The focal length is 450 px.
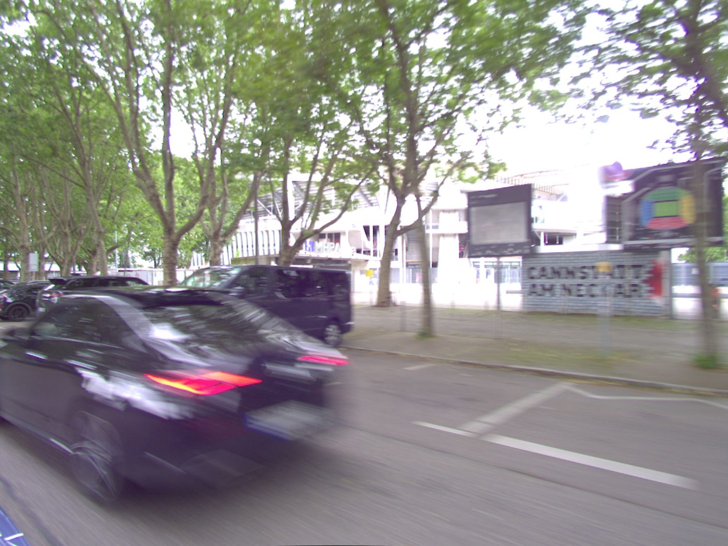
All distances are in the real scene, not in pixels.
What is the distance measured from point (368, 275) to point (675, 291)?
27.9 metres

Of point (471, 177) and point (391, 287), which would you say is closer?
point (391, 287)

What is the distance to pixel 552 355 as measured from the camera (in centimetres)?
986

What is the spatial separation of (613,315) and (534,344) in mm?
6927

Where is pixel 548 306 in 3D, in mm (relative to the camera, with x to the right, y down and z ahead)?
(7333, 1316, 18636)

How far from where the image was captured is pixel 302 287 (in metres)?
3.40

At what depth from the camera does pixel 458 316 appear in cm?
1770

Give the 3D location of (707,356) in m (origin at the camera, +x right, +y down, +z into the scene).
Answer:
(6.83, 1.62, 9.48)

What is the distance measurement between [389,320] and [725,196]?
447 inches

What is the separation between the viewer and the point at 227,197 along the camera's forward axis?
1131 inches

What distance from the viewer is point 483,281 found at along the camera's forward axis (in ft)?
115

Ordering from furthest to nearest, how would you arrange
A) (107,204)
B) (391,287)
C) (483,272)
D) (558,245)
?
(107,204)
(483,272)
(391,287)
(558,245)

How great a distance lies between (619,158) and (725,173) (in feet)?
28.4

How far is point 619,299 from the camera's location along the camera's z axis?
1709cm

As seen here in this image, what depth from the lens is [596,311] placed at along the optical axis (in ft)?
57.6

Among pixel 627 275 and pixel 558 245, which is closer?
pixel 627 275

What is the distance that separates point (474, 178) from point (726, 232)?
48.8 ft

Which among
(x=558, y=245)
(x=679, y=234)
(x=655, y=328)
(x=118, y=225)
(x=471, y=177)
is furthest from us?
(x=118, y=225)

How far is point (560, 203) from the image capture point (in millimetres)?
9663

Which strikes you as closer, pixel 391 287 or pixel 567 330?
pixel 567 330

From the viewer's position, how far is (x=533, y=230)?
730 inches

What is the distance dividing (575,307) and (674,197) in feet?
16.1

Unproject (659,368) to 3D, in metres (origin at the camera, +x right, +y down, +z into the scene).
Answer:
(5.07, 1.60, 8.14)
